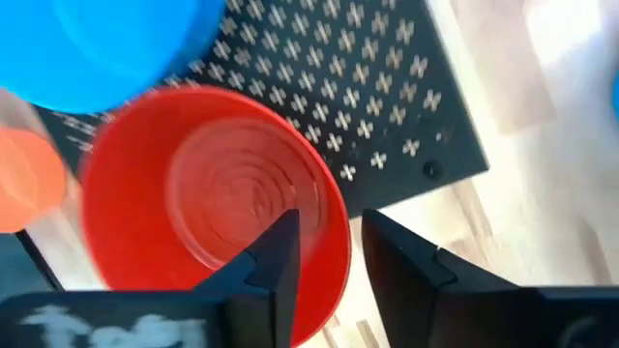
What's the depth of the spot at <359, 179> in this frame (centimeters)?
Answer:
The camera is 15.8 cm from the spot at <359, 179>.
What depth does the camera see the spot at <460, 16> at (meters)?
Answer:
Somewhere near 0.247 m.
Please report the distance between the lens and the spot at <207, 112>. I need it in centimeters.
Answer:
Its depth is about 14.1 cm.
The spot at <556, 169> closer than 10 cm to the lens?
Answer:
No
